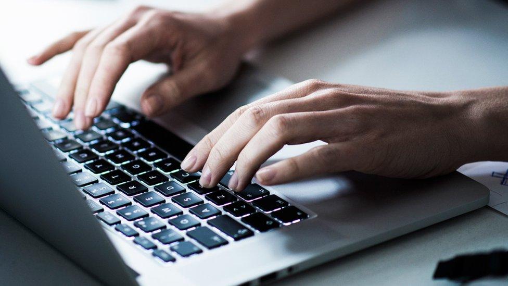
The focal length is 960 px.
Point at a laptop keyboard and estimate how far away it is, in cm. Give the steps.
Pixel: (154, 185)
Edge pixels: (21, 98), (294, 223)
Apparent span = √((294 − 21)² + (223 − 98)²) = 300 px
True span ≈ 18.2 cm
Distance = focal length × true span / apparent span = 960 × 18.2 / 300 = 58.2 cm
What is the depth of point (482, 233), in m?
0.566
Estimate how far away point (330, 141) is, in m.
0.579
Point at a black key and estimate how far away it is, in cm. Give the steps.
Pixel: (230, 227)
Edge pixels: (210, 219), (252, 235)
Apparent span = √((252 − 210)² + (235 − 219)²) = 45 px
True span ≈ 2.5 cm
Distance = focal length × true span / apparent span = 960 × 2.5 / 45 = 53.3 cm
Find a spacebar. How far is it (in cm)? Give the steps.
Pixel: (163, 139)
Edge pixels: (137, 124), (188, 152)
Apparent span = √((188 − 137)² + (152 − 124)²) = 58 px
True span ≈ 4.0 cm
Distance = focal length × true span / apparent span = 960 × 4.0 / 58 = 66.2 cm
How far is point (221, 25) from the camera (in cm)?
79.2
